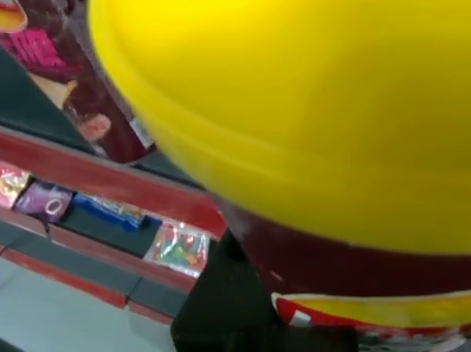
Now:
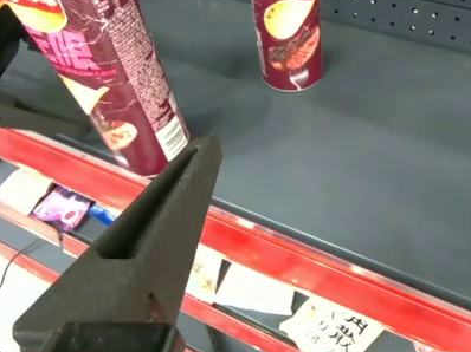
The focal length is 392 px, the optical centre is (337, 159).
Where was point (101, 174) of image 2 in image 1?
[81, 165]
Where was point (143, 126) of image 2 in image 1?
[117, 118]
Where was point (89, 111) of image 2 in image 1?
[61, 106]
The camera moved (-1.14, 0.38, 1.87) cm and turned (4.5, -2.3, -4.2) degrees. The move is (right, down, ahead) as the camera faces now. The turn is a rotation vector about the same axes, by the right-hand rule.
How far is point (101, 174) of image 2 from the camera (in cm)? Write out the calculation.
Match in image 1: (81, 165)
Lens distortion: small
With the camera's turn undone = (81, 165) rotated by (-4.5, 2.3, 4.2) degrees = (101, 178)
Parallax in y = 178 − 174 = 4 px, too small to triangulate
Estimated depth ≈ 34.5 cm
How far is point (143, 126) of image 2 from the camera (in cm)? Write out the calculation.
Match in image 1: (117, 118)
Lens distortion: small
With the camera's turn undone = (117, 118) rotated by (-4.5, 2.3, 4.2) degrees = (141, 134)
Parallax in y = 134 − 126 = 8 px, too small to triangulate
Estimated depth ≈ 28.7 cm
